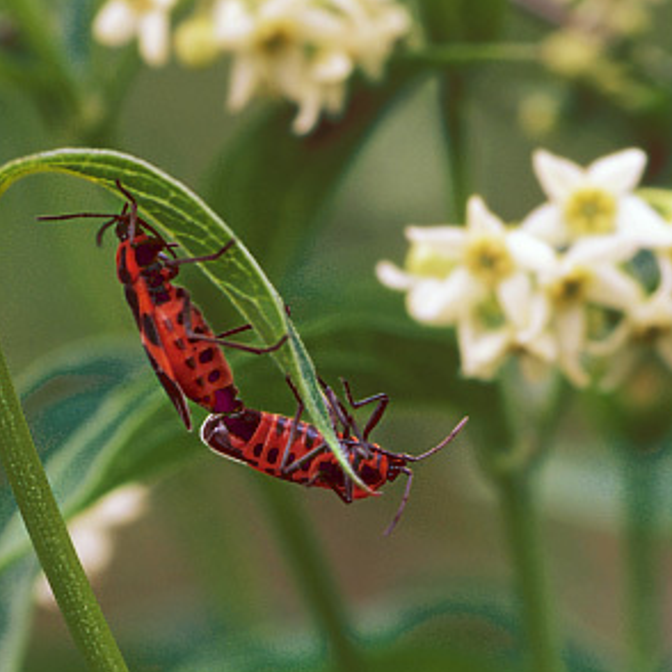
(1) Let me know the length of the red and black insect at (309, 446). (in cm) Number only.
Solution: 1.2
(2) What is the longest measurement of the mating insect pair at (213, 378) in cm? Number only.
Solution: 2.2
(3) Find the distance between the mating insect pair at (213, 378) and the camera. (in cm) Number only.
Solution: 11.4
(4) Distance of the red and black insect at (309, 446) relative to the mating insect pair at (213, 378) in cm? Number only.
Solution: 0.6
